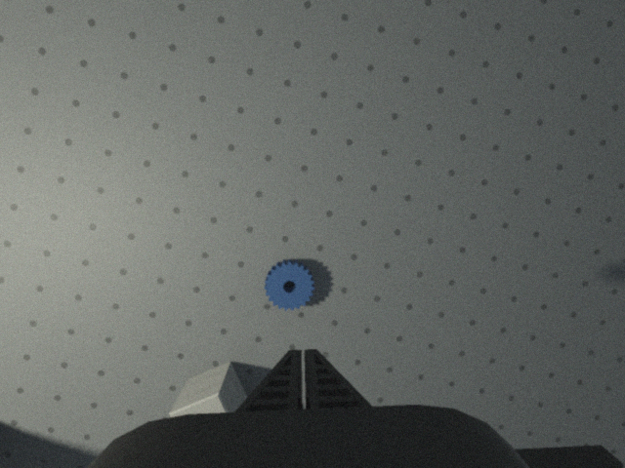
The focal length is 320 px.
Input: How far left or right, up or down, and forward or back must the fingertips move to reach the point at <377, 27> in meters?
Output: 0.070 m to the right, 0.213 m up and 0.186 m forward
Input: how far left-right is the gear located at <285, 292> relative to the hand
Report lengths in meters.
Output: 0.014 m to the left
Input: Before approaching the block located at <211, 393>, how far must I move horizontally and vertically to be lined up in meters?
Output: 0.076 m to the left and 0.100 m down
